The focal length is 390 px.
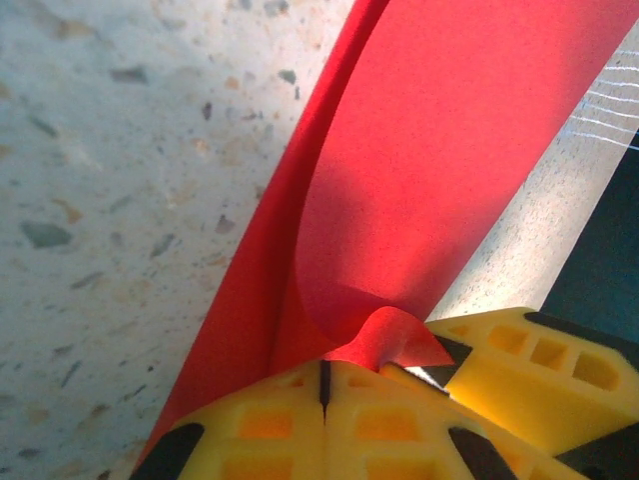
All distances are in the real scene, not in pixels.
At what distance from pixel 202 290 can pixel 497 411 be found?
11.1 centimetres

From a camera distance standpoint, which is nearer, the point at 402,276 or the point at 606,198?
the point at 402,276

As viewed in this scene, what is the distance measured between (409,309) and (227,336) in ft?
0.235

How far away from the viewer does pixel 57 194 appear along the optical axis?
3.7 cm

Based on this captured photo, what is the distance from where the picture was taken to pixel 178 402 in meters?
0.063

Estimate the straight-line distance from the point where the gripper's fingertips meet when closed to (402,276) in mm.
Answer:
35

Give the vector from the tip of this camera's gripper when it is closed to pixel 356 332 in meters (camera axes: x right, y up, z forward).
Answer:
(0.008, 0.011, 0.005)

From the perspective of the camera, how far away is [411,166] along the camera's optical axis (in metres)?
0.083

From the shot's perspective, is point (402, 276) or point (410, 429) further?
point (402, 276)

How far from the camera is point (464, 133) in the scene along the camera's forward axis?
9.3 cm

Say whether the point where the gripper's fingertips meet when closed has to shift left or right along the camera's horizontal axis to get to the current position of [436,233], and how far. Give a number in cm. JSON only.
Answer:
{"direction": "right", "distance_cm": 3.2}

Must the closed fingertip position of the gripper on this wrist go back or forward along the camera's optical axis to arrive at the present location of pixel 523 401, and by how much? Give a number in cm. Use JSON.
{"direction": "forward", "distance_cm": 2.3}

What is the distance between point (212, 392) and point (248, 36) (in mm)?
57

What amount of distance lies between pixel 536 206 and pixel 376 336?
0.487 ft

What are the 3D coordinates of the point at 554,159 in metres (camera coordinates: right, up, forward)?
(0.116, 0.039, 0.190)

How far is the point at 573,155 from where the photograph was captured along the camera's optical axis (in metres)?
0.222

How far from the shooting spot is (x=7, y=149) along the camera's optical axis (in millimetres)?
33

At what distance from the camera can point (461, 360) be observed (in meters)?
0.124

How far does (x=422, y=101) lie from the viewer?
0.075 metres

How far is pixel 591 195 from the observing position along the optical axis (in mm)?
383

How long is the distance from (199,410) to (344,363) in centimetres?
3.3

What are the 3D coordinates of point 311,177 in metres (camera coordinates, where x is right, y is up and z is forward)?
(-0.001, 0.010, 0.063)

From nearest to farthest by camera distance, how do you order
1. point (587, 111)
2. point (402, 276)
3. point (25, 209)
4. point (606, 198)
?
1. point (25, 209)
2. point (402, 276)
3. point (587, 111)
4. point (606, 198)

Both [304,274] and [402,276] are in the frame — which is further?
[402,276]

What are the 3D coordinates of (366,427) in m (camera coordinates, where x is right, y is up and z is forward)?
(0.009, -0.034, 0.070)

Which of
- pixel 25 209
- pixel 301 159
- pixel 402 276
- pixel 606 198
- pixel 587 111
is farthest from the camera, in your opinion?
pixel 606 198

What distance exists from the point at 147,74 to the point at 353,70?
32 millimetres
